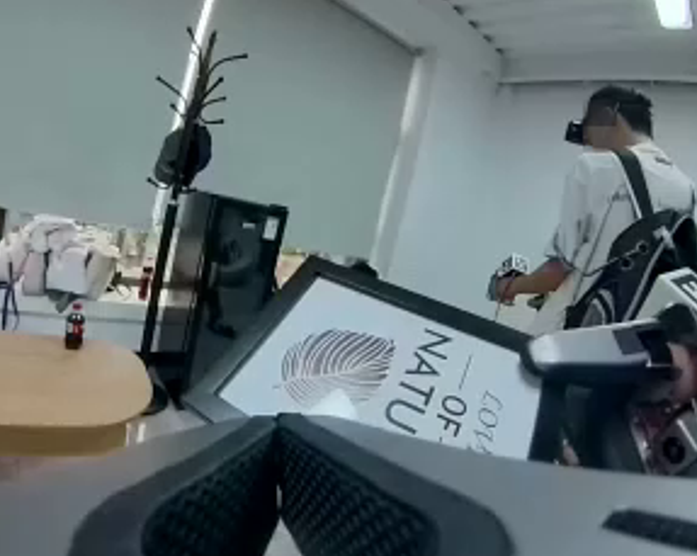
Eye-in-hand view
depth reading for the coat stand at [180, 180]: 4.6 ft
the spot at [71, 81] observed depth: 4.3 ft
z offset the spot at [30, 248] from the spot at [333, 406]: 3.6 ft
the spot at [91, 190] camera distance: 5.1 ft
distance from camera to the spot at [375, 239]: 9.8 ft
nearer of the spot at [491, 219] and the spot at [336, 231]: The spot at [336, 231]
